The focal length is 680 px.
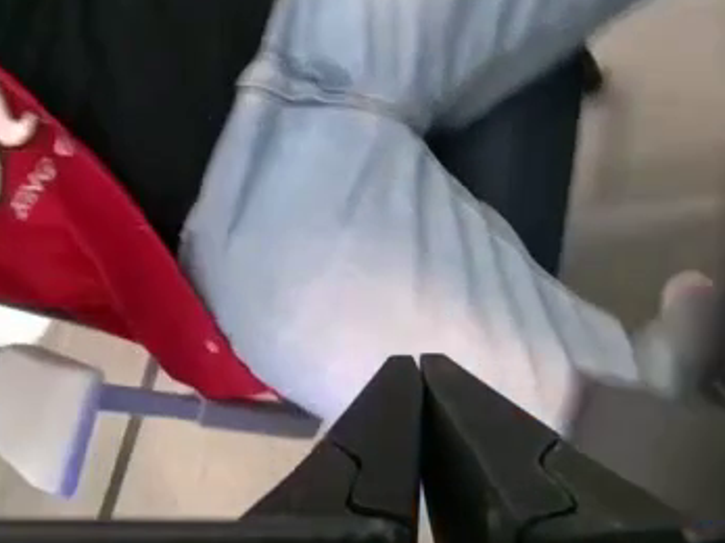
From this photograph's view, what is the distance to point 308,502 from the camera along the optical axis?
0.061 meters

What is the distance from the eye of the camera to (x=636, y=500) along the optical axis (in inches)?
2.43

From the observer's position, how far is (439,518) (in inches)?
3.50

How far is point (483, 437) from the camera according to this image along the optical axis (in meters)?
0.075

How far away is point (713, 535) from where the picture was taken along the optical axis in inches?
1.38

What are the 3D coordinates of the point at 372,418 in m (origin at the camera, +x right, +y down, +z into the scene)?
(0.001, 0.017, 0.080)

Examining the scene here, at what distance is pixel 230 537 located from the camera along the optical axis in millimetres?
34

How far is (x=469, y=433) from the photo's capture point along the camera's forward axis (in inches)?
3.02

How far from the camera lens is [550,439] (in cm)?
7.5

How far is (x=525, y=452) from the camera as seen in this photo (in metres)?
0.072

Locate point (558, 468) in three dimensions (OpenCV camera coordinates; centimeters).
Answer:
(2.0, 2.0, 6.8)

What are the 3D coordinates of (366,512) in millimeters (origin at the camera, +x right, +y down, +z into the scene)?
(0, 21, 59)
